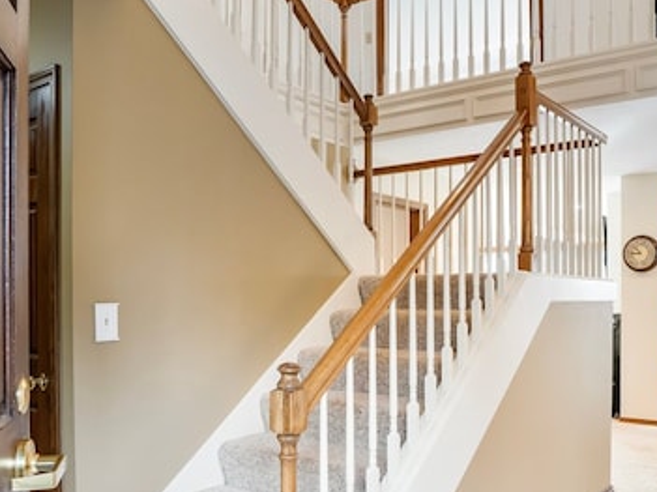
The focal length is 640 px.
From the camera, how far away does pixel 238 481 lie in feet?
8.61

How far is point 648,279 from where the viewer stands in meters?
6.12

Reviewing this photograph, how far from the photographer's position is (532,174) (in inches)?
119

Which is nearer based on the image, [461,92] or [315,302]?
[315,302]

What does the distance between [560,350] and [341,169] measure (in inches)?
60.9

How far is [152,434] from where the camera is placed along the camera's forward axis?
2.52 metres

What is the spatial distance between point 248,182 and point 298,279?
0.54m

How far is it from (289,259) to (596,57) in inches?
99.2

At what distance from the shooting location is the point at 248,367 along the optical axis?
2.89 metres

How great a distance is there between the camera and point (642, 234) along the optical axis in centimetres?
612

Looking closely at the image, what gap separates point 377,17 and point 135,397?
3780 mm

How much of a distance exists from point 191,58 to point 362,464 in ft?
5.91

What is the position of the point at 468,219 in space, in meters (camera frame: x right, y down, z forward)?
(0.60, -0.11, 2.69)

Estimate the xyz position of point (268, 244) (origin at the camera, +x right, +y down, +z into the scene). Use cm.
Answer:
(-28, 0, 304)

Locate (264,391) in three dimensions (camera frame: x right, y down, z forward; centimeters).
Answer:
(-29, 68, 292)

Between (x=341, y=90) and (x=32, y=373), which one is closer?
(x=32, y=373)

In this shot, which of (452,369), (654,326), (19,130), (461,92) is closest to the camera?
(19,130)

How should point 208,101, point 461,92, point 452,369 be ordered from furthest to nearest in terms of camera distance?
point 461,92 > point 208,101 > point 452,369

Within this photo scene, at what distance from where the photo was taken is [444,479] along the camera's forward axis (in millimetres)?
2246

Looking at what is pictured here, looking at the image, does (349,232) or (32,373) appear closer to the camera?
(32,373)

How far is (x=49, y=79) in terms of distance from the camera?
2.48 m

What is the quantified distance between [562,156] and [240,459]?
2.28 meters

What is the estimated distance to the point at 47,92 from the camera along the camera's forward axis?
2.48 metres
